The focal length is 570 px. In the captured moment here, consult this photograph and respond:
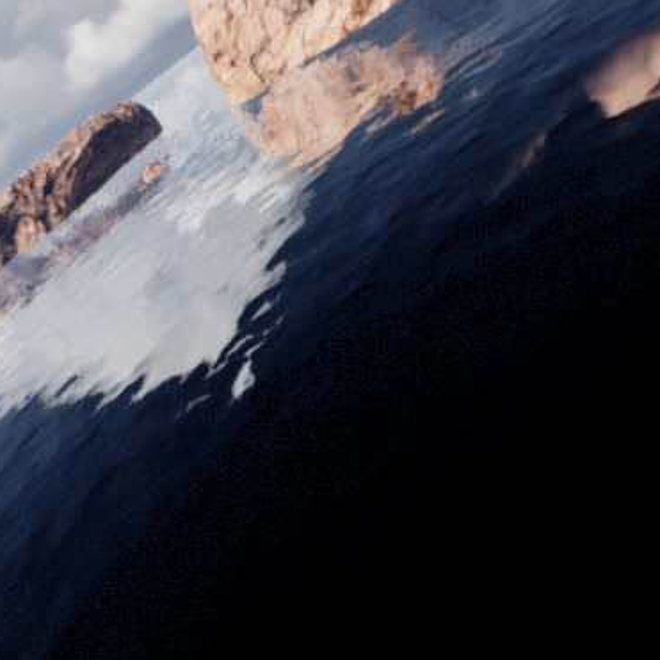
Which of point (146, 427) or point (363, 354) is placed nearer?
point (363, 354)

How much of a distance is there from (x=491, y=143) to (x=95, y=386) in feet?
147

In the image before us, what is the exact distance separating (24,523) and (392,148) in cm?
5114

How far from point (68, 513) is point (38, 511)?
4.78 meters

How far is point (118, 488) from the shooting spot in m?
41.2

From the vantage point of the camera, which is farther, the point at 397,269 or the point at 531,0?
the point at 531,0

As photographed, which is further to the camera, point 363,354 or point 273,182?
point 273,182

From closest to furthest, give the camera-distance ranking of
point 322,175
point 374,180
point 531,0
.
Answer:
point 374,180, point 322,175, point 531,0

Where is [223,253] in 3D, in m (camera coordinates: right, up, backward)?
(-12.92, 8.84, -66.95)

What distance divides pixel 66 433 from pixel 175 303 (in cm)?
1858

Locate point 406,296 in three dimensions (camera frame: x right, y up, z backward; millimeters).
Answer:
(5098, 2212, -40762)

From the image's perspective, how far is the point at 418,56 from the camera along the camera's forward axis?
273 feet

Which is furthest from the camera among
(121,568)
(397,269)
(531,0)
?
(531,0)

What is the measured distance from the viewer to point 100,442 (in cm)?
4809

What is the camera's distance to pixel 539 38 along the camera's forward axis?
6373 centimetres

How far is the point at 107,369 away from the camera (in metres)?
59.6

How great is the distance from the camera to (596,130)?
44.3m

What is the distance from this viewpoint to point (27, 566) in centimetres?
3949

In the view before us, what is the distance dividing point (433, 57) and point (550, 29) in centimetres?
1846

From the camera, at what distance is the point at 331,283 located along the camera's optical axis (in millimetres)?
47687

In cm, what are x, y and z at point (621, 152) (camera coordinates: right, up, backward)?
(1891, 1153, -4059)

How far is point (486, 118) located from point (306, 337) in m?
28.5

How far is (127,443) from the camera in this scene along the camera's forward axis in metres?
45.4
